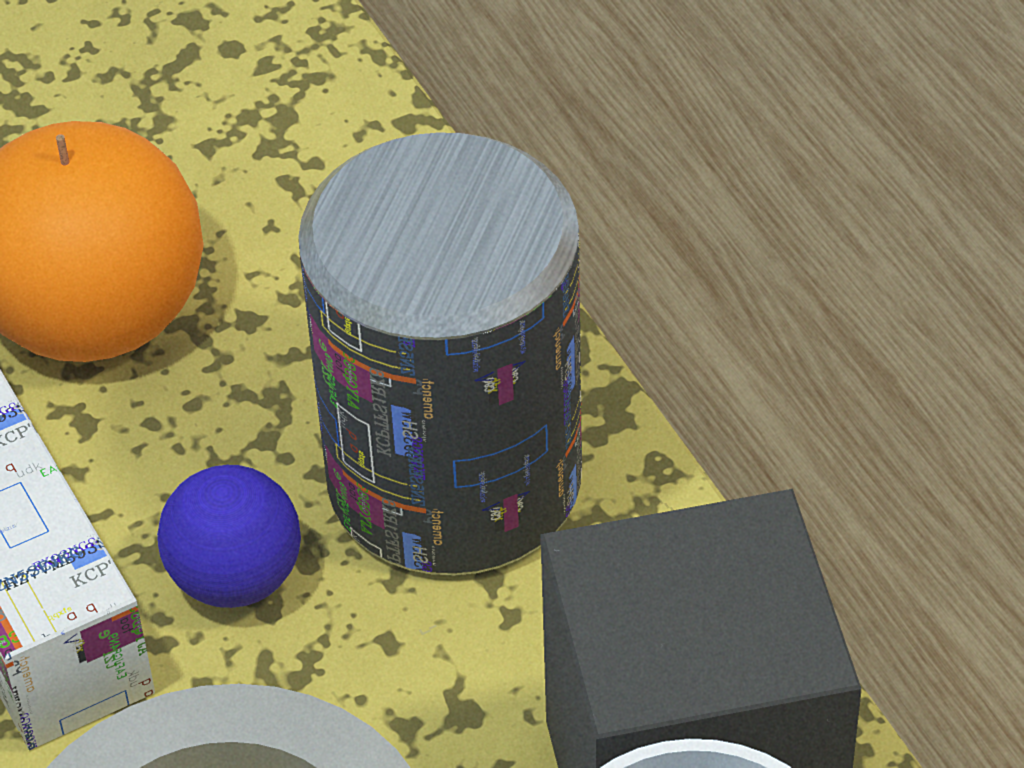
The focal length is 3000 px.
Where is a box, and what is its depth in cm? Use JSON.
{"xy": [695, 636], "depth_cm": 73.0}
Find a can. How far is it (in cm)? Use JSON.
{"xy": [445, 349], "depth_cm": 77.1}
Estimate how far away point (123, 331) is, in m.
0.874
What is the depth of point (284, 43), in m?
0.994
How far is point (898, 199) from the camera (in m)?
1.836
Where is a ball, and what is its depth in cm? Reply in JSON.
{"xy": [229, 536], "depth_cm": 81.6}
